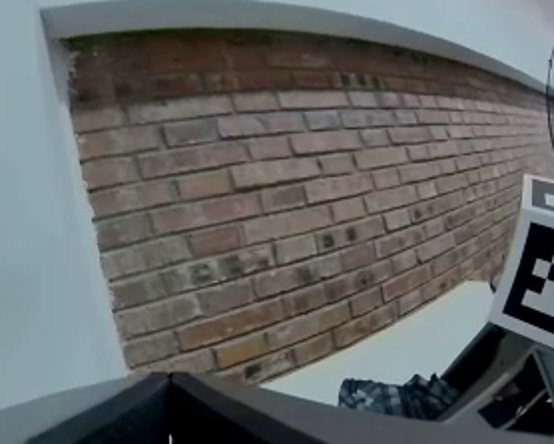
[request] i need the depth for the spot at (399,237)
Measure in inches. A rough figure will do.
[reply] approximately 36 inches
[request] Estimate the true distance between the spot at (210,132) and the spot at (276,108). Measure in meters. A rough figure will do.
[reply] approximately 0.19 meters
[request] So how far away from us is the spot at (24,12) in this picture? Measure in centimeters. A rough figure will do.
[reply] approximately 28 centimeters
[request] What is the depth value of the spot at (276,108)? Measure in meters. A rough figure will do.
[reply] approximately 0.73 meters
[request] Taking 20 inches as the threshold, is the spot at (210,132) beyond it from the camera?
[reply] yes
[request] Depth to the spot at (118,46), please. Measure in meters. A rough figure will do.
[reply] approximately 0.54 meters
